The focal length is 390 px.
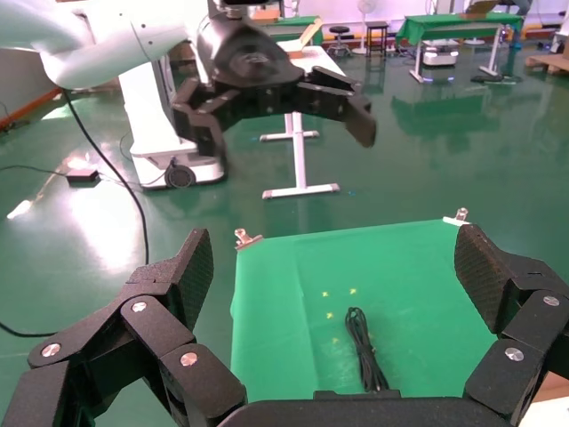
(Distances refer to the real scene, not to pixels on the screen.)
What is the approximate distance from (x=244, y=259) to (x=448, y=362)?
0.428 metres

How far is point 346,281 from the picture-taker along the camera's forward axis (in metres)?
0.731

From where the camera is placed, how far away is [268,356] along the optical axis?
0.602 m

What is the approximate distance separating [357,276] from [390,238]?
0.476 ft

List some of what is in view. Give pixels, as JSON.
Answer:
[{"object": "data cable", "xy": [365, 349]}]

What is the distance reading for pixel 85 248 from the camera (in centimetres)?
93.3

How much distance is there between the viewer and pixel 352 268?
2.511 feet

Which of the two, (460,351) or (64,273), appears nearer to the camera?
(460,351)

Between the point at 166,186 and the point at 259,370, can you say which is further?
the point at 166,186

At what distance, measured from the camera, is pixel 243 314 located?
67.9 cm

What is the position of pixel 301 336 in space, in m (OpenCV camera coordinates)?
(0.029, 0.200, 0.626)

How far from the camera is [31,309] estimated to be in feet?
2.522

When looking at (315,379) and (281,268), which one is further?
(281,268)

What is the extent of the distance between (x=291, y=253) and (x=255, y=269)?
85mm

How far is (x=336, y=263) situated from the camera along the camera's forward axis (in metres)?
0.777

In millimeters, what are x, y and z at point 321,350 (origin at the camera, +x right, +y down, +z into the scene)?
(58, 213, 595)

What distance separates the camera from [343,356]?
0.584 meters

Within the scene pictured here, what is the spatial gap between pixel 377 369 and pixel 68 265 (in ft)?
2.292
